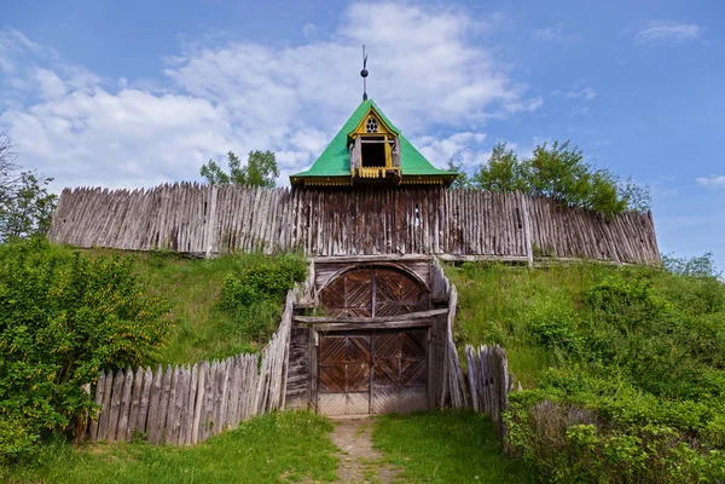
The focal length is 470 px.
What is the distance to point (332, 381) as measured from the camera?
13.5 m

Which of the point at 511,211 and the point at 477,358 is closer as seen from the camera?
the point at 477,358

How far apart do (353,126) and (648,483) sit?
14.5m

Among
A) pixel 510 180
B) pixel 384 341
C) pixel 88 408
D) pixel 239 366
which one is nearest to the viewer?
pixel 88 408

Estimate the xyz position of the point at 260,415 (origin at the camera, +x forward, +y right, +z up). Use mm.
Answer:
(9633, -2096, -3559)

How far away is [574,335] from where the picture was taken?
10.3 m

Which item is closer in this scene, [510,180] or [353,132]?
[353,132]

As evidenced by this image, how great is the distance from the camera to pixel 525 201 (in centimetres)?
1612

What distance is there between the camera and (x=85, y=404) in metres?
6.62

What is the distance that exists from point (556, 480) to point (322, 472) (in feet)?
12.2

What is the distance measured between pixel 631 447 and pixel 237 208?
531 inches

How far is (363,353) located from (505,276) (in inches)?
193

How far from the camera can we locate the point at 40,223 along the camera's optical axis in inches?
877

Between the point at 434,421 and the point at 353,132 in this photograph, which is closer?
the point at 434,421

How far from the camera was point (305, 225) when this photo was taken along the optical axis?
15.4 metres

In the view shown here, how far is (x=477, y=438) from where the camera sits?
805cm

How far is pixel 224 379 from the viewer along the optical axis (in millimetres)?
8492

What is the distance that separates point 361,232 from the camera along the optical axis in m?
15.2

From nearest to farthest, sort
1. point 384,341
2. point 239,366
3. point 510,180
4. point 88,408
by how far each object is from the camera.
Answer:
point 88,408
point 239,366
point 384,341
point 510,180

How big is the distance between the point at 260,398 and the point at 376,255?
627 cm

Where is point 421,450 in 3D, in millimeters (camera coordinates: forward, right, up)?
(8352, 1043, -3709)

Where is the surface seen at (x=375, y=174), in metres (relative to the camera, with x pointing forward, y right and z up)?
(14.90, 0.40, 2.13)

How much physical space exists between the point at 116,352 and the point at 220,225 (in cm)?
845
